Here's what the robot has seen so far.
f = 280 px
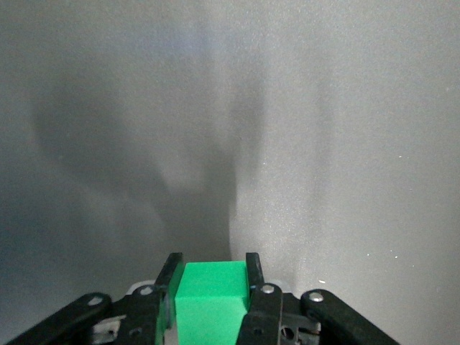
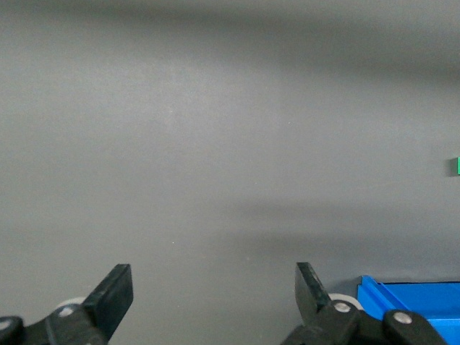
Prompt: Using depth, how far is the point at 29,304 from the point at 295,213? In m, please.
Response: Somewhere around 0.603 m.

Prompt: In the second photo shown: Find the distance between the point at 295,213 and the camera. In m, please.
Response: The camera is 0.577 m from the point at 295,213.

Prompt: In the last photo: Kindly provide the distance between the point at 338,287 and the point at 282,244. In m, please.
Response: Roughly 0.159 m.

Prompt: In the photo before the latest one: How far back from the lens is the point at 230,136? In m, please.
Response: Close to 0.178 m.

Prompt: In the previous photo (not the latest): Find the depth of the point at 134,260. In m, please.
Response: 0.202 m, roughly.

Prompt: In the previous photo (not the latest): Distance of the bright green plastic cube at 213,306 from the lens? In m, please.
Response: Roughly 0.126 m.

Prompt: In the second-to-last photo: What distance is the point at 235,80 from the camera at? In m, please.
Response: Depth: 0.168 m.

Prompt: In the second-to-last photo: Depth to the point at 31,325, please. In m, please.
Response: Depth: 0.214 m.

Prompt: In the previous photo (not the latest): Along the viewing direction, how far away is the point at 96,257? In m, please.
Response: 0.199 m or so.

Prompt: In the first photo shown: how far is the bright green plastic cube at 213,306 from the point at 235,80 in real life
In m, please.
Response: Roughly 0.124 m in a straight line.

